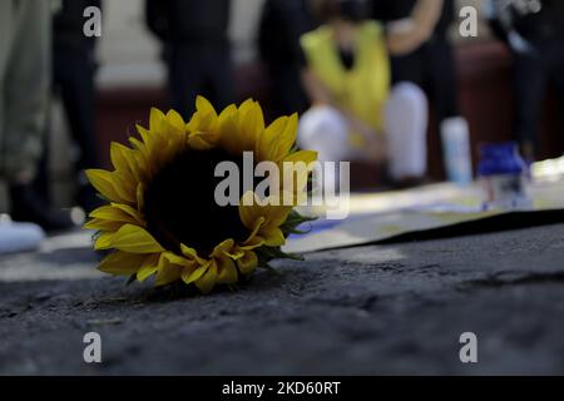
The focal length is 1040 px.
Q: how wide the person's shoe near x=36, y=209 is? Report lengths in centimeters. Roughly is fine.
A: 9 cm
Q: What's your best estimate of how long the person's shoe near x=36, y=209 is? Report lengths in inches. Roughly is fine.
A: 10 in
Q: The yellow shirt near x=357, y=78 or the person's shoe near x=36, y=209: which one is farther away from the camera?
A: the yellow shirt
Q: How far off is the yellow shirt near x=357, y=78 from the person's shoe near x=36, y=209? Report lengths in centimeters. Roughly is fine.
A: 163 cm
